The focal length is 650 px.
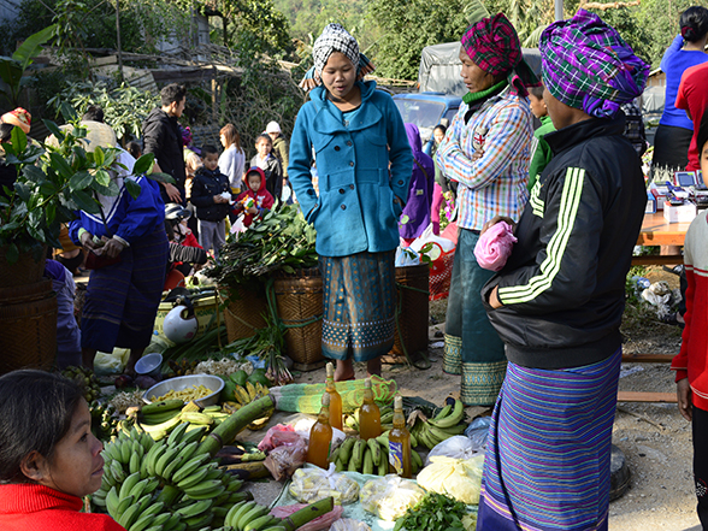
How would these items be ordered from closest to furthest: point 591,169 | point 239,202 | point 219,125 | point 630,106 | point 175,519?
point 591,169 < point 175,519 < point 630,106 < point 239,202 < point 219,125

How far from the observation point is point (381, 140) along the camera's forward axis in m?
4.17

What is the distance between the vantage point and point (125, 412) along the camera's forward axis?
4.42 m

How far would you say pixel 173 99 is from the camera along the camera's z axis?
715cm

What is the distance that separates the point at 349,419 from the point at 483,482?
1.69 m

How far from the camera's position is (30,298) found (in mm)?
4390

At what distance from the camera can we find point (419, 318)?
5.23 m

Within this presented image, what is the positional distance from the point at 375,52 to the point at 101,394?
24.1 metres

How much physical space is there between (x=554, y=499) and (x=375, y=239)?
2289mm

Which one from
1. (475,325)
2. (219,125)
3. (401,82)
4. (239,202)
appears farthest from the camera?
(401,82)

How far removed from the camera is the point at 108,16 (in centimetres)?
1700

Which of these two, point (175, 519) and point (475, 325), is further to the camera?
point (475, 325)

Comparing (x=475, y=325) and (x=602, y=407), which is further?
(x=475, y=325)

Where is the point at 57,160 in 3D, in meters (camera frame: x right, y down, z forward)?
(-1.83, -0.65, 4.06)

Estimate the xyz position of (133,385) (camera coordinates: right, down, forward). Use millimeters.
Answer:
(-1657, 903, 4936)

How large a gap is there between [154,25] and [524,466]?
61.6ft

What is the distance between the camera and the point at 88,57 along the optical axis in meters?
15.5

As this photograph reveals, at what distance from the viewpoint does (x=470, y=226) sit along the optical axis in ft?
12.0

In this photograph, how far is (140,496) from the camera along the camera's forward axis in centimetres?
263

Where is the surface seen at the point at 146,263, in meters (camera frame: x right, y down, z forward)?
(-1.54, -0.02, 4.89)

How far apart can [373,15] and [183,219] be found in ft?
65.0

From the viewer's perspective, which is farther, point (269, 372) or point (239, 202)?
point (239, 202)

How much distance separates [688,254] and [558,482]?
98 centimetres
